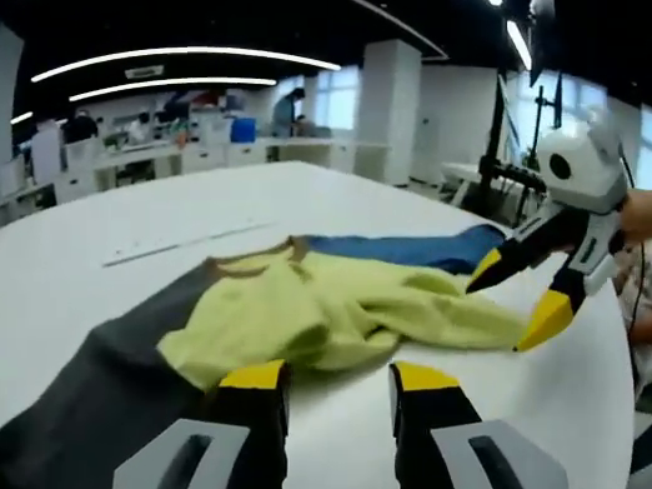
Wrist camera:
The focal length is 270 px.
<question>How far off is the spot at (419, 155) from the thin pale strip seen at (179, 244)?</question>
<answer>4.67 m</answer>
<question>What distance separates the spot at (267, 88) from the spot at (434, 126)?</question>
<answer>3.70 m</answer>
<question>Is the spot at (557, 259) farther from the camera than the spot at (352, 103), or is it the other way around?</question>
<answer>the spot at (352, 103)</answer>
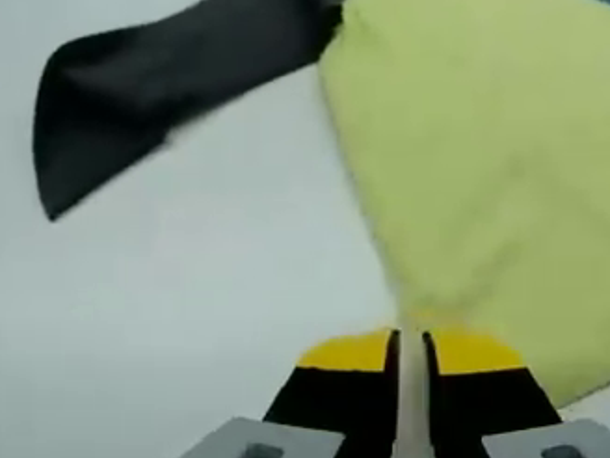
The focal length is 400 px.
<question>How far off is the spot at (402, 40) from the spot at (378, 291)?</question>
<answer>0.17 m</answer>
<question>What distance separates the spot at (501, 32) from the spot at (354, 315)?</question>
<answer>0.24 m</answer>
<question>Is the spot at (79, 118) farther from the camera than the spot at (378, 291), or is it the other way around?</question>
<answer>the spot at (79, 118)</answer>
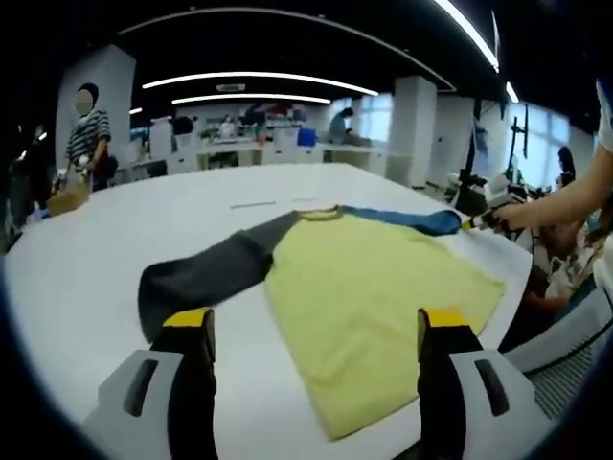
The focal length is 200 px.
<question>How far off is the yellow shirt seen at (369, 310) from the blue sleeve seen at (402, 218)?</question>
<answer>0.33 m</answer>
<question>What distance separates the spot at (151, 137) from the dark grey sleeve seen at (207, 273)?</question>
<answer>2.38 m</answer>
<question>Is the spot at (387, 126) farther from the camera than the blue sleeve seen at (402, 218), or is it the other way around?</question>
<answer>the spot at (387, 126)</answer>
